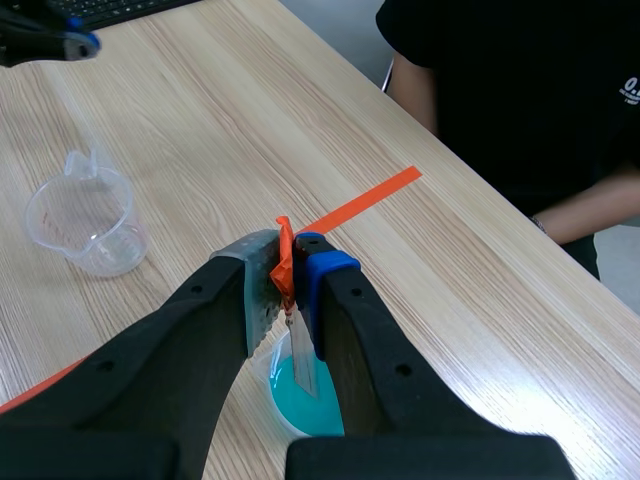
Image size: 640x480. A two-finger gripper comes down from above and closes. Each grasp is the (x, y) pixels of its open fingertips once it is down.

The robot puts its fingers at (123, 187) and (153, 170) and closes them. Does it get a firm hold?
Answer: No

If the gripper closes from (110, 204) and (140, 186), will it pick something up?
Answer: Yes

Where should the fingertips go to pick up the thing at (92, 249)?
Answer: [[93, 207], [140, 176]]

